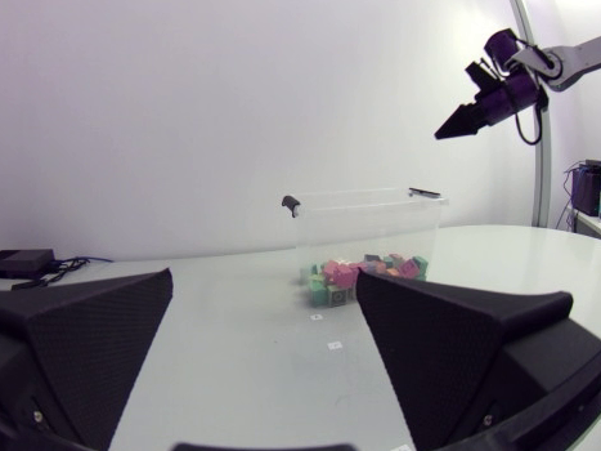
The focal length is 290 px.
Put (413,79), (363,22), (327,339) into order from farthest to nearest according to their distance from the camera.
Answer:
(413,79) → (363,22) → (327,339)

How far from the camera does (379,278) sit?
0.317 feet

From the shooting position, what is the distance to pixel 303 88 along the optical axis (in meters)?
0.748

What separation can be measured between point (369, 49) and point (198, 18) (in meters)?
0.521

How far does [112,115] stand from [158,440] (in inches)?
30.00

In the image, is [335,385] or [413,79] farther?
[413,79]

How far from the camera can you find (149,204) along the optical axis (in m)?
0.713

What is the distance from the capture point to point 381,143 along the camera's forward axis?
2.775ft

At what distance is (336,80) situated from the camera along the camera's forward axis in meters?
0.767

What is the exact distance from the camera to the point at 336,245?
45.8 centimetres

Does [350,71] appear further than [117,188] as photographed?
Yes

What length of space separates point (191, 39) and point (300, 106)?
36.3 centimetres

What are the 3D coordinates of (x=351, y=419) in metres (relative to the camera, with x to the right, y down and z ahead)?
(0.060, 0.201, 0.253)

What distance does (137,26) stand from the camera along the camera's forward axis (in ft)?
1.903

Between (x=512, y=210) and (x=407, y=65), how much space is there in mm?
831

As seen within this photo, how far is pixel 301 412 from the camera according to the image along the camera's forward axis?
0.266 metres

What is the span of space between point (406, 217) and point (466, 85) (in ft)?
2.632

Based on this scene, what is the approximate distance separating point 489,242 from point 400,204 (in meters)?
0.521

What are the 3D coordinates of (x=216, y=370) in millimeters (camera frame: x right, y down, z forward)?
(-101, 188, 331)

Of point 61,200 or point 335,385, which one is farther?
point 61,200

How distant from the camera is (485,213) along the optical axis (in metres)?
1.041

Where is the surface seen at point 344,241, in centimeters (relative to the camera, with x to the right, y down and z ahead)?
(6.9, 2.6, 45.9)

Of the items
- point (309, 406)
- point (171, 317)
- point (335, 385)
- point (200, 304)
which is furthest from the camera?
point (200, 304)
